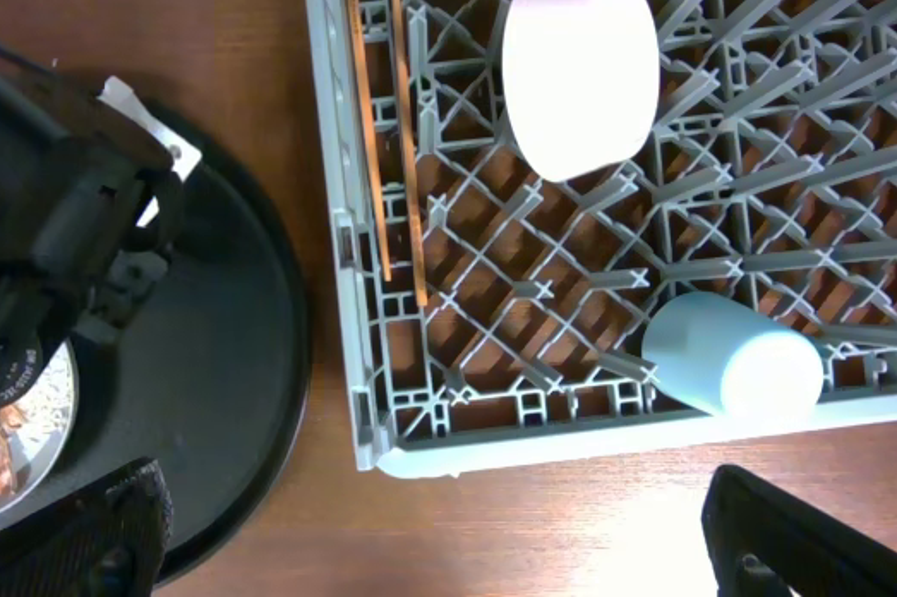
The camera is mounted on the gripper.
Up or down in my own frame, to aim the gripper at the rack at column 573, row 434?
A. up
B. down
B
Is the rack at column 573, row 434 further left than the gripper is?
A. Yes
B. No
B
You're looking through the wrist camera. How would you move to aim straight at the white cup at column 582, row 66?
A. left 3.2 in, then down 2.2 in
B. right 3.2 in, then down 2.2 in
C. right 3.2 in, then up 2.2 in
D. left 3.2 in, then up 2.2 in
C
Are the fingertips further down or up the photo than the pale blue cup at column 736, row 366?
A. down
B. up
A
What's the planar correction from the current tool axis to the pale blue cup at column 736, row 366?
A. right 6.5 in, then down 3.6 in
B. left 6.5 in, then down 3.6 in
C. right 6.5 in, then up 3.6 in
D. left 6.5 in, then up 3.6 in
A
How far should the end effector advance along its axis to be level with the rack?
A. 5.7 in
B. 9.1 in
B
